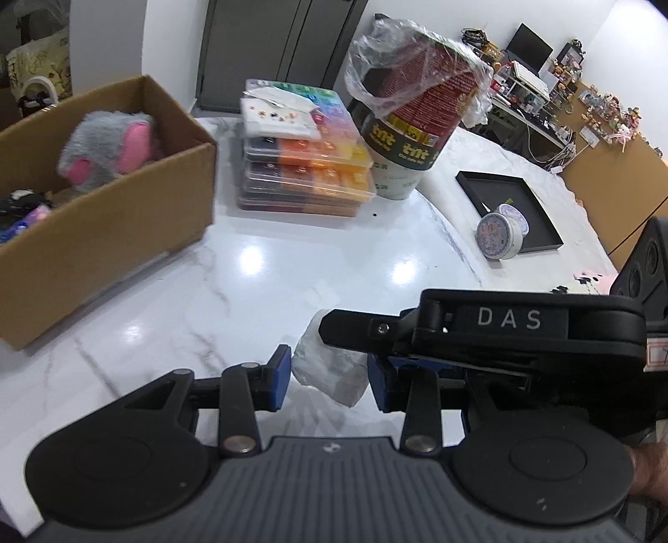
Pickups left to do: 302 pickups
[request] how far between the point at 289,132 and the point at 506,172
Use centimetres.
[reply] Estimated: 133.7 centimeters.
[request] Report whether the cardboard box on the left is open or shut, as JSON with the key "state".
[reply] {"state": "open"}
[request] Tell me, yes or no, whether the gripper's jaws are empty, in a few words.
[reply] No, they hold something.
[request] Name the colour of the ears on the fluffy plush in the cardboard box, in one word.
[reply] Pink
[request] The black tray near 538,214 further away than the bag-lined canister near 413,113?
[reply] yes
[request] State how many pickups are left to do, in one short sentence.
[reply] There are 302 pickups left to do.
